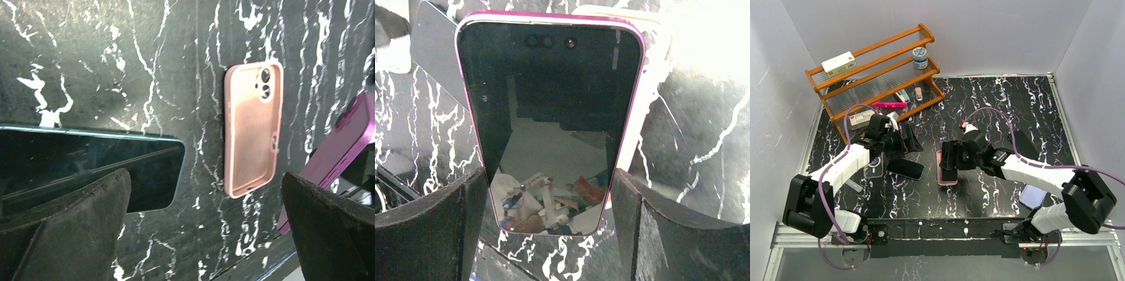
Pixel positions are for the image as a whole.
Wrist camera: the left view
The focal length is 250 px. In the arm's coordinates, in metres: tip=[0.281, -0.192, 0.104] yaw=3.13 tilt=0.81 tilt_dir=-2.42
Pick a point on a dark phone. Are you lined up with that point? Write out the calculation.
Dark phone: at (77, 170)
Spot straight below the gripper: (147, 137)
Error right in the picture ≈ -0.055 m
Error up in the picture ≈ -0.014 m
Picture right, in the arm's axes = (cos(yaw), sin(yaw)) = (cos(3.13), sin(3.13)) = (-1.000, 0.012)
Picture up, in the arm's axes = (-sin(yaw), cos(yaw)) = (-0.012, -1.000)
Move = error right * picture right + error up * picture up = -0.055 * (-1.000, 0.012) + (-0.014) * (-0.012, -1.000) = (0.055, 0.013) m
Goal = tip + move = (0.281, -0.192) + (0.055, 0.013) = (0.336, -0.179) m
Length of the move = sqrt(0.055^2 + 0.013^2) = 0.057 m
Lined up (within 0.02 m)? 0.057 >= 0.02, so no
